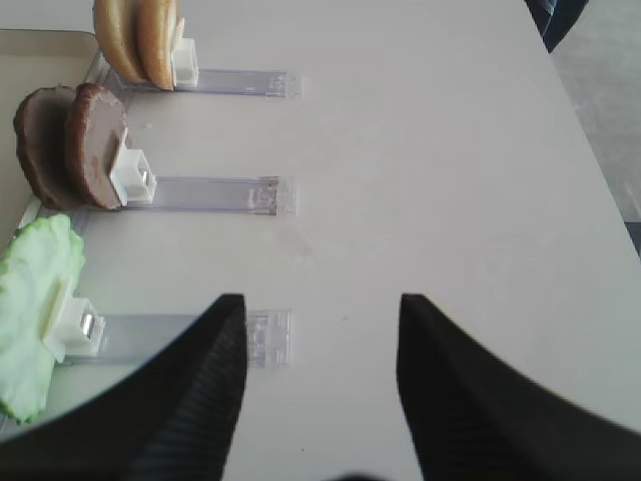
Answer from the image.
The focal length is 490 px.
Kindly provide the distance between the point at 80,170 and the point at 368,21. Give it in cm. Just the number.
39.1

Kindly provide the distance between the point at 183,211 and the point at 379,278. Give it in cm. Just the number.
16.5

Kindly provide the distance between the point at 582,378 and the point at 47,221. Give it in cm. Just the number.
35.0

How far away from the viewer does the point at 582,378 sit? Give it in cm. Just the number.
32.9

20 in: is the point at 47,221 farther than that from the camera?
No

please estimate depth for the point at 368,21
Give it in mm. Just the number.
580

